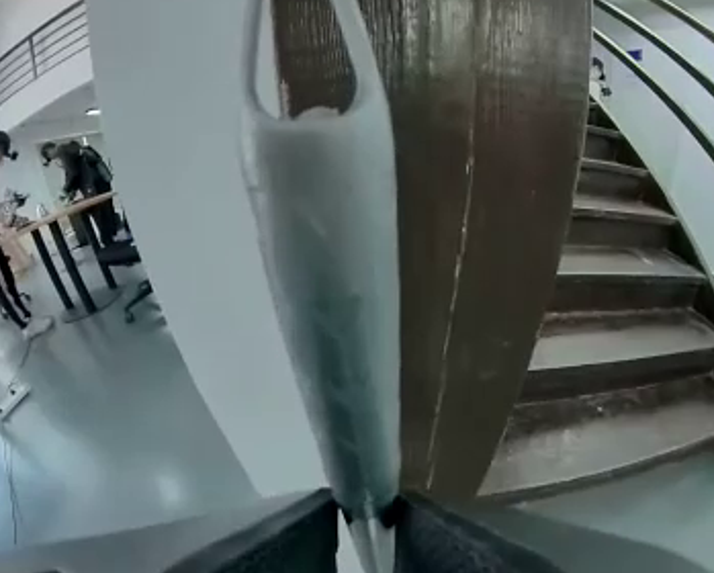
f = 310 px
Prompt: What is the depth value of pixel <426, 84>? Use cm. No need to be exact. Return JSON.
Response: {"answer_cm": 12}

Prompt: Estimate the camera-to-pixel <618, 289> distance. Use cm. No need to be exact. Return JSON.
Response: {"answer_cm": 85}

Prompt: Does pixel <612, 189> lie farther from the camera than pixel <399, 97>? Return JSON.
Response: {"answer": true}

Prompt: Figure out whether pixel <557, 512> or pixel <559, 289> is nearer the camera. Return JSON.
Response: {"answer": "pixel <557, 512>"}

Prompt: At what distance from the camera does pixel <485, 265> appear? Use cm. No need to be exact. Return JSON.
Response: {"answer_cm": 15}

